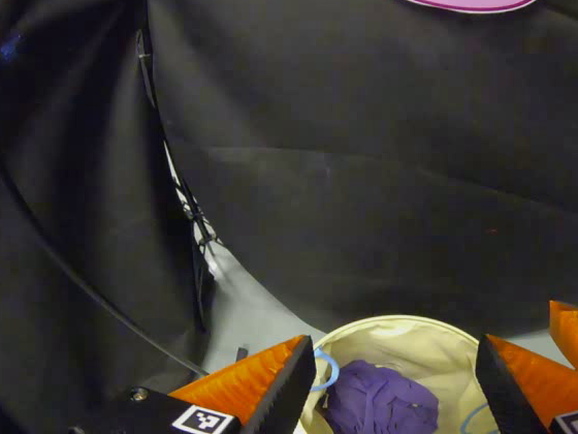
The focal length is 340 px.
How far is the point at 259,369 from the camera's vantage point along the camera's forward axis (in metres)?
0.12

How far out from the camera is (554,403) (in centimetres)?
5.9

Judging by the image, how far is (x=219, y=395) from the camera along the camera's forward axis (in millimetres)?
95

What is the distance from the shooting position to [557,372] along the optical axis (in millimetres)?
75

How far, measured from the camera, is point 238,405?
8.9 cm

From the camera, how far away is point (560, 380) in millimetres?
69
